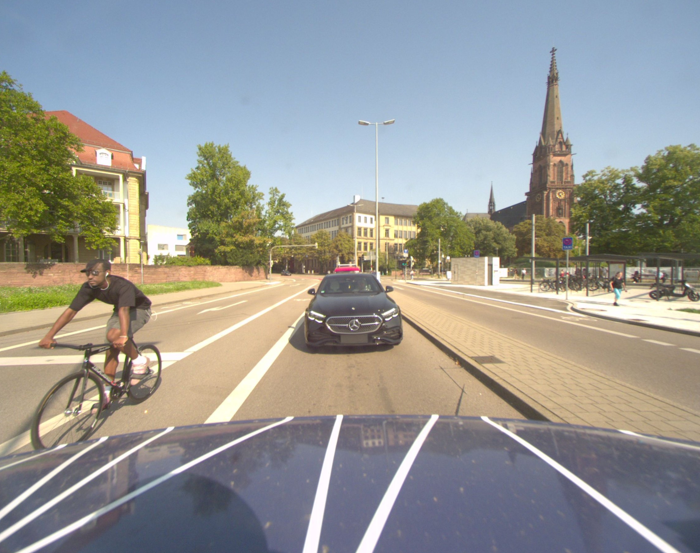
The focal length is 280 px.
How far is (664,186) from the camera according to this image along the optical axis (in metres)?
45.6

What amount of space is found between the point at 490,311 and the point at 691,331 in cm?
499

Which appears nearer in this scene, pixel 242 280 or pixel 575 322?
pixel 575 322

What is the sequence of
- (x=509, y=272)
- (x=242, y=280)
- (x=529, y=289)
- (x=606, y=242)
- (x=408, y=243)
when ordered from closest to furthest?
(x=529, y=289)
(x=242, y=280)
(x=606, y=242)
(x=509, y=272)
(x=408, y=243)

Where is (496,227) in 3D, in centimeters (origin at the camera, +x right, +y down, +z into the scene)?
(3780, -1268, 7471)

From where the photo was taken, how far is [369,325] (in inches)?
209

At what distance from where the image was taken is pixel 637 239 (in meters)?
45.9

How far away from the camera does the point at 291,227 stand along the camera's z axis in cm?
4435

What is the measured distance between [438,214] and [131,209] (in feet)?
225

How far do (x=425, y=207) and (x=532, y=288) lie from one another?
54920 mm

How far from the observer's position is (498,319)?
9.42m

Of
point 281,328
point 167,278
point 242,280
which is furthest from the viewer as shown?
point 242,280

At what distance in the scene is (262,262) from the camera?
169 ft

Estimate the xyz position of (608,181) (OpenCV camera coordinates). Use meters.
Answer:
(48.53, -17.98, 54.99)

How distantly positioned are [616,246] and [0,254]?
89.5 m

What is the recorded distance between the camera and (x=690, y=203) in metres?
42.0

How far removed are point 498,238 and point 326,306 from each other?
8042cm

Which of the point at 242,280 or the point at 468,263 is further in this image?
the point at 242,280

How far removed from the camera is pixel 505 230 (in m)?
74.8

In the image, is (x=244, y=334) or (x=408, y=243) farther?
(x=408, y=243)

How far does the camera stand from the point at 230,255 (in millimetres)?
39973

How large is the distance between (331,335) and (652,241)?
201 ft

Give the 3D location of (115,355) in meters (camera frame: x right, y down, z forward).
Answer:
(-2.18, 0.73, 2.53)
